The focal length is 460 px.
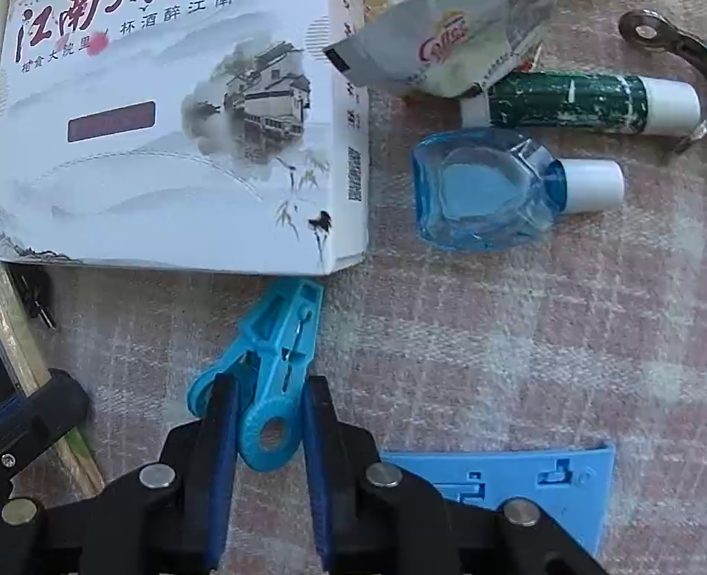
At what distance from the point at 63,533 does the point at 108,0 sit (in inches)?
5.12

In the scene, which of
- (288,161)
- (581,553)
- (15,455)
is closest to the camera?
(581,553)

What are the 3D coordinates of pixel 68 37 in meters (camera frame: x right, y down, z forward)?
(-0.080, -0.074, 0.100)

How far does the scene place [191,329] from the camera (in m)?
0.138

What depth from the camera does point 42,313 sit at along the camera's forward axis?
0.150m

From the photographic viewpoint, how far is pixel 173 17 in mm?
91

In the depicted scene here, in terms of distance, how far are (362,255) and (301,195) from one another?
0.027 meters

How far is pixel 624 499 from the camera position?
0.353 feet

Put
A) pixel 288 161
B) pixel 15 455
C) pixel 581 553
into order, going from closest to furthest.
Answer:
pixel 581 553 < pixel 288 161 < pixel 15 455

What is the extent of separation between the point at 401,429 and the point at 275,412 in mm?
37

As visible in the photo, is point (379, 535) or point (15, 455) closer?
point (379, 535)

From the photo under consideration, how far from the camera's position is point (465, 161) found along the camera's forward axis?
105 millimetres

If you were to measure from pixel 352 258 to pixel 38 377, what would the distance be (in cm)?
12.6

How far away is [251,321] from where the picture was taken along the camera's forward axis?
0.120 meters

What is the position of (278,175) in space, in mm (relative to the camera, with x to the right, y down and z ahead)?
(-15, -23, 92)

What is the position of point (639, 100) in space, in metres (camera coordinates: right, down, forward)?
(0.075, -0.045, 0.093)

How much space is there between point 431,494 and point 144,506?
5.0 cm

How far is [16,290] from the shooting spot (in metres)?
0.140

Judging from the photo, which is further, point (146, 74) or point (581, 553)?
point (146, 74)

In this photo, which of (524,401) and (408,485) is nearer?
(408,485)

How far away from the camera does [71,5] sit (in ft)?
0.322

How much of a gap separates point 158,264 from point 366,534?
0.248 feet

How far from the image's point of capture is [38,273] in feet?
0.491
